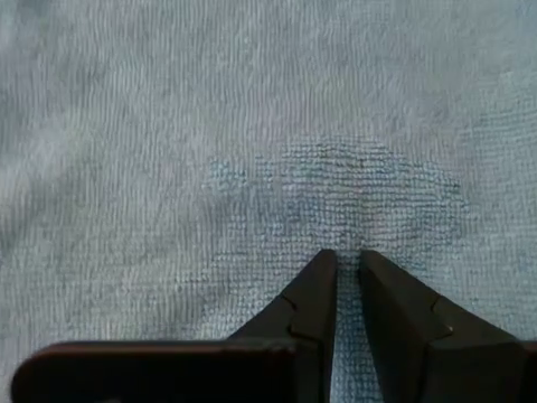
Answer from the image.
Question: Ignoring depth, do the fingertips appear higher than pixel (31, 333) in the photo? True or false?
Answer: true

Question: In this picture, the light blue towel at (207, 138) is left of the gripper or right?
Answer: left

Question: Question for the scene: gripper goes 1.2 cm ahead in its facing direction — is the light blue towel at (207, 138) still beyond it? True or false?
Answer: true

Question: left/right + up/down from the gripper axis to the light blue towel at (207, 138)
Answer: 5.0 cm to the left; 3.4 cm up

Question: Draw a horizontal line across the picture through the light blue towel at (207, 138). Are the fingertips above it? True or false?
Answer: false

